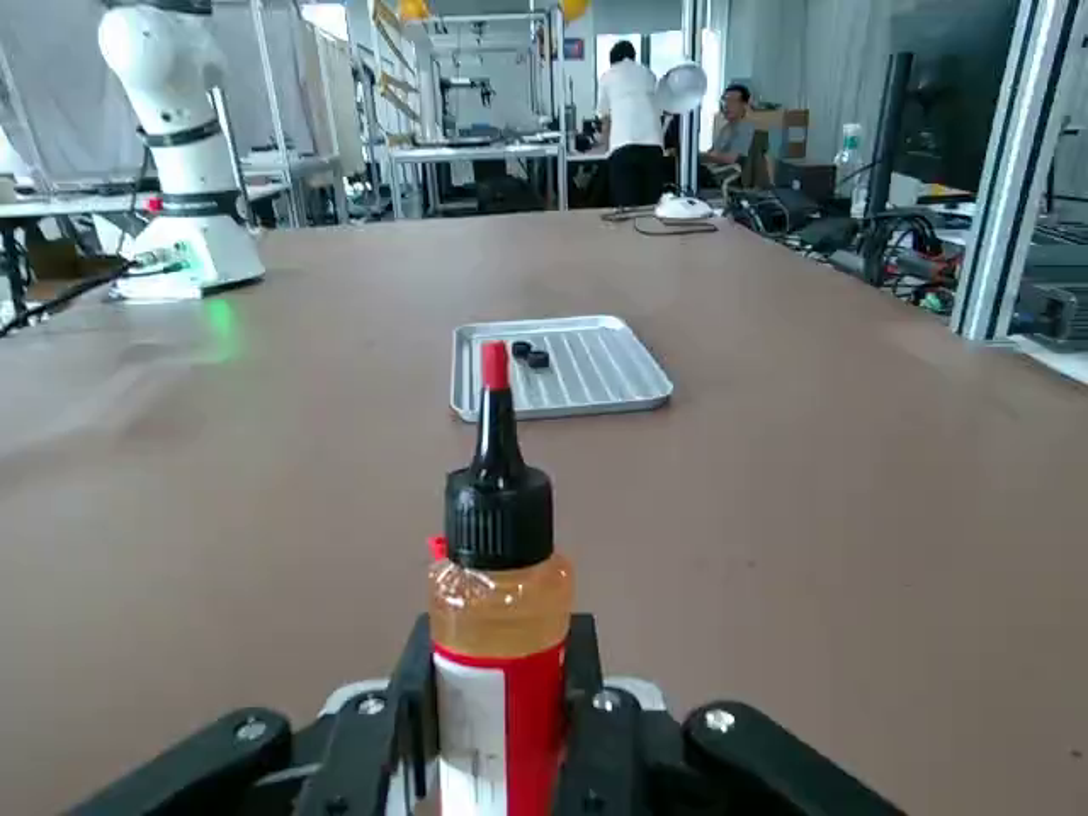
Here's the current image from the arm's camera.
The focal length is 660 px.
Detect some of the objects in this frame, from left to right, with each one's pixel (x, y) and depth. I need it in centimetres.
silver metal tray: [599, 364]; 66.5 cm
black computer monitor: [961, 48]; 111.4 cm

